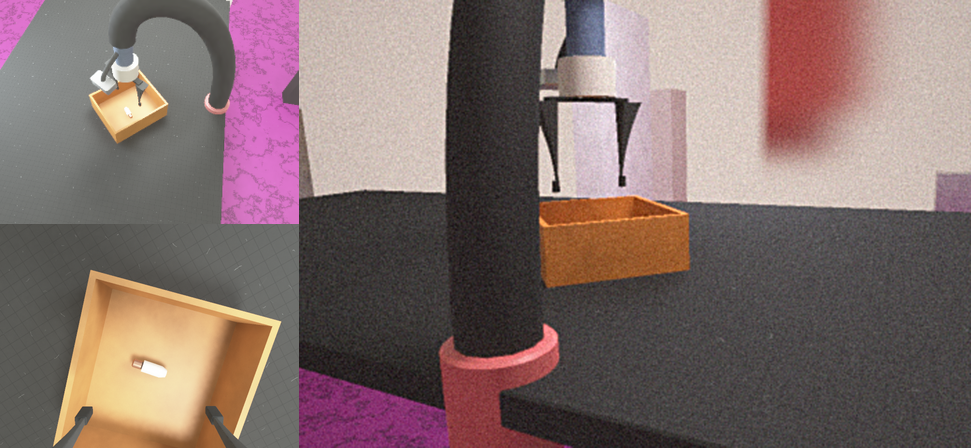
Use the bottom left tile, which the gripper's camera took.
Aiming the tool tip at the plug without moving forward requires 0.001 metres right and 0.010 metres up.
Aiming the tool tip at the bin without moving forward requires 0.028 metres right and 0.041 metres up.
The remaining forward travel before the fingers are even with the plug is 0.081 metres.
The gripper's remaining advance to be level with the bin is 0.095 metres.
